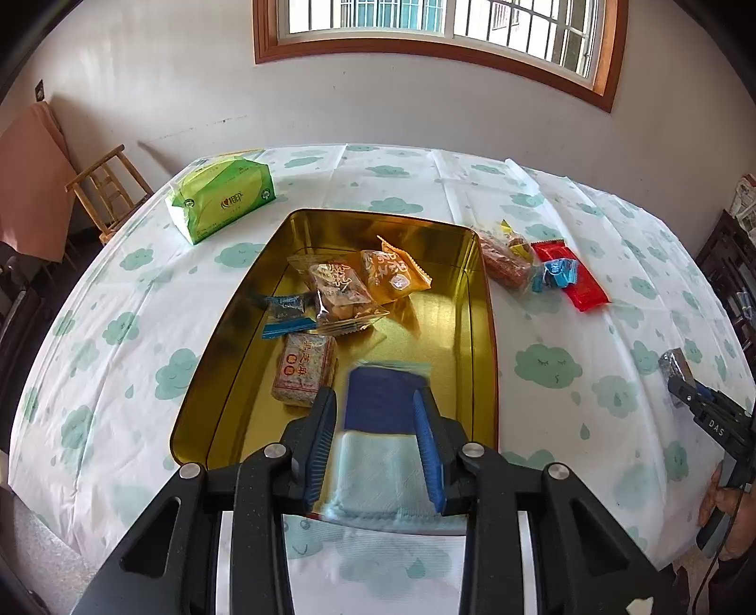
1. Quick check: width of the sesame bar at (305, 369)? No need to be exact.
My estimate is 4 cm.
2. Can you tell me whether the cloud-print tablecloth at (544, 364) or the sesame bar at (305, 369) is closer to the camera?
Pretty sure it's the sesame bar.
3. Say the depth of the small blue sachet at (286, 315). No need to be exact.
I'd estimate 21 cm.
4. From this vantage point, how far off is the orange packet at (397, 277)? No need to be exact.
That's 24 cm.
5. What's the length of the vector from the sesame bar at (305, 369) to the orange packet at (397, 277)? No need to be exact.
Somewhere around 11 cm.
